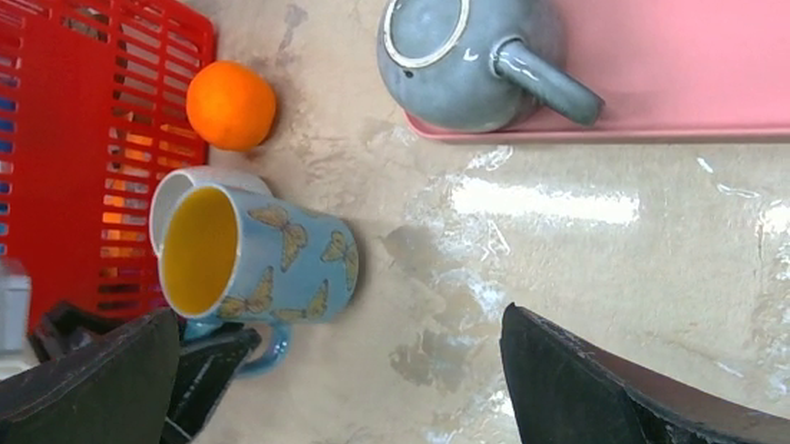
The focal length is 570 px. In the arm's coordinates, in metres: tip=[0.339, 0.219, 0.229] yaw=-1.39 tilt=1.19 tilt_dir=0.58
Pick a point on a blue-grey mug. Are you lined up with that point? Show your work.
Blue-grey mug: at (247, 257)
Going straight down, the gripper lands at: (617, 329)
Gap right in the image: about -0.163 m
Gap up in the image: about 0.042 m
Image right, in the arm's axes = (cos(yaw), sin(yaw)) = (cos(-1.39), sin(-1.39)) = (0.180, -0.984)
Image up, in the arm's axes = (-sin(yaw), cos(yaw)) = (0.984, 0.180)
Move = gap right * image right + gap up * image up = -0.163 * (0.180, -0.984) + 0.042 * (0.984, 0.180) = (0.012, 0.168) m
New position = tip + move = (0.339, 0.219) + (0.012, 0.168) = (0.351, 0.387) m
Distance to move = sqrt(0.012^2 + 0.168^2) = 0.168 m
Lined up (within 0.02 m)? 0.168 >= 0.02, so no
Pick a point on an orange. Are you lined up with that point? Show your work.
Orange: at (231, 100)
Going straight down, the gripper lands at: (617, 329)
Gap right in the image: about -0.259 m
Gap up in the image: about 0.185 m
Image right, in the arm's axes = (cos(yaw), sin(yaw)) = (cos(-1.39), sin(-1.39)) = (0.180, -0.984)
Image up, in the arm's axes = (-sin(yaw), cos(yaw)) = (0.984, 0.180)
Move = gap right * image right + gap up * image up = -0.259 * (0.180, -0.984) + 0.185 * (0.984, 0.180) = (0.135, 0.288) m
New position = tip + move = (0.339, 0.219) + (0.135, 0.288) = (0.474, 0.507) m
Distance to move = sqrt(0.135^2 + 0.288^2) = 0.318 m
Lined up (within 0.02 m)? 0.318 >= 0.02, so no
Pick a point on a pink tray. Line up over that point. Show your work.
Pink tray: at (673, 0)
Going straight down, the gripper lands at: (617, 329)
Gap right in the image: about 0.044 m
Gap up in the image: about 0.167 m
Image right, in the arm's axes = (cos(yaw), sin(yaw)) = (cos(-1.39), sin(-1.39)) = (0.180, -0.984)
Image up, in the arm's axes = (-sin(yaw), cos(yaw)) = (0.984, 0.180)
Move = gap right * image right + gap up * image up = 0.044 * (0.180, -0.984) + 0.167 * (0.984, 0.180) = (0.172, -0.013) m
New position = tip + move = (0.339, 0.219) + (0.172, -0.013) = (0.511, 0.206) m
Distance to move = sqrt(0.172^2 + (-0.013)^2) = 0.172 m
Lined up already (within 0.02 m)? 0.172 >= 0.02, so no
